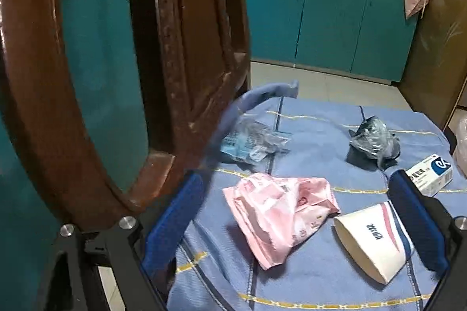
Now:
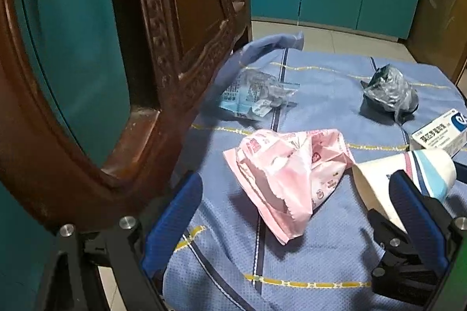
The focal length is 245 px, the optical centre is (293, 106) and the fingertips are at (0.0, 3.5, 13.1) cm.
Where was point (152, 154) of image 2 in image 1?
[167, 191]
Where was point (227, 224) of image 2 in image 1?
[225, 251]
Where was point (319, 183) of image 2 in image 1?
[303, 223]
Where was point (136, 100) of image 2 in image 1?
[153, 144]
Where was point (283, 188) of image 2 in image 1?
[270, 223]
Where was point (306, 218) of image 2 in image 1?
[286, 250]
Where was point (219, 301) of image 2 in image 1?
out of view
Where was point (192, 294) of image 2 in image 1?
[195, 309]
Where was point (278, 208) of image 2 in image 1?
[264, 239]
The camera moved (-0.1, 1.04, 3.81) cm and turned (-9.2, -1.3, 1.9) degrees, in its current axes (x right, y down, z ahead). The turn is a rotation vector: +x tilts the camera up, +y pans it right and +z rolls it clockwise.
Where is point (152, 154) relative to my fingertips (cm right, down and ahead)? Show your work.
Match in image 1: (167, 191)
Lens distortion: significant, but it mostly cancels in the depth
Without the rotation = (167, 191) rotated by (9.2, 1.3, -1.9) degrees = (181, 152)
Parallax in x = 181 - 152 = 29 px
Pixels from centre = 181 - 293 = -112 px
Depth = (focal length * move right - pixels from centre * move ahead) / parallax = (245 * (-0.1) - (-112) * 3.81) / 29 = (-24.5 - (-426.72)) / 29 = 402.22 / 29 = 13.9 cm
Right of the camera ~ -9.3 cm
Down from the camera ~ 3.2 cm
From the fingertips = (right, down, depth) - fingertips = (-9.3, 3.2, 13.9) - (0.0, 3.5, 13.1) = (-9.3, -0.3, 0.8) cm
Would the fingertips close on that exact spot? no
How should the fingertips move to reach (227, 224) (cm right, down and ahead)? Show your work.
Match in image 1: (225, 251)
Lens distortion: too large to triangulate
Depth ~ 18.0 cm
Right of the camera ~ -5.5 cm
Down from the camera ~ 9.7 cm
From the fingertips = (right, down, depth) - fingertips = (-5.5, 9.7, 18.0) - (0.0, 3.5, 13.1) = (-5.5, 6.2, 4.9) cm
Would the fingertips close on that exact spot? no
